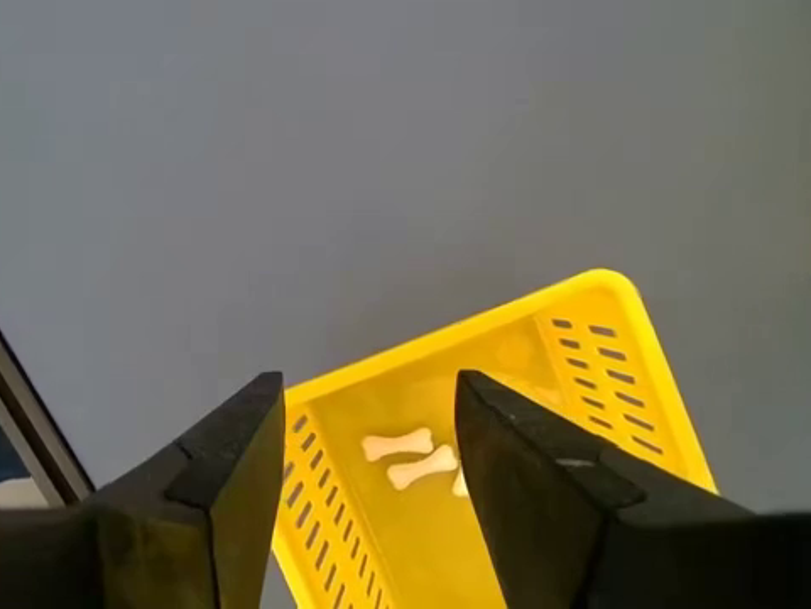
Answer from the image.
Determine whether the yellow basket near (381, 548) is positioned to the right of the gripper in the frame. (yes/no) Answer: yes
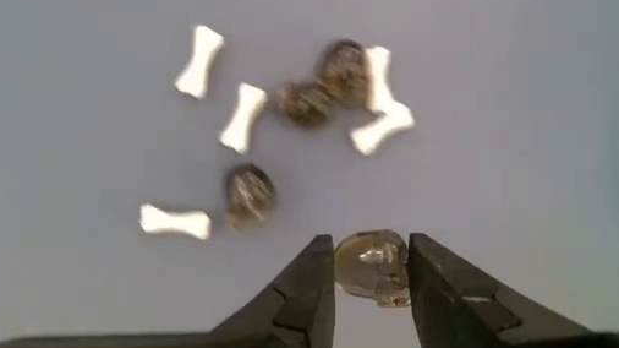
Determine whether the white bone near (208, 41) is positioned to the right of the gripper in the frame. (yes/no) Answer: no
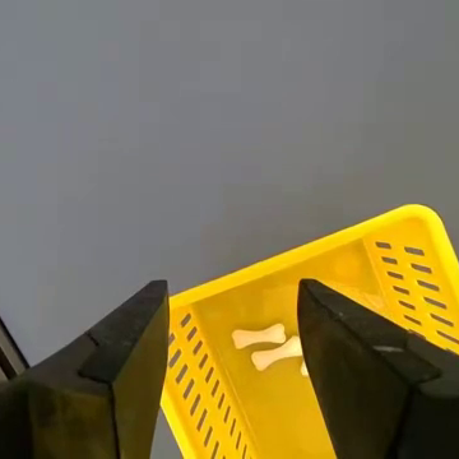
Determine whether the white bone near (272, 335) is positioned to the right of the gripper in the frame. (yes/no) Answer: yes
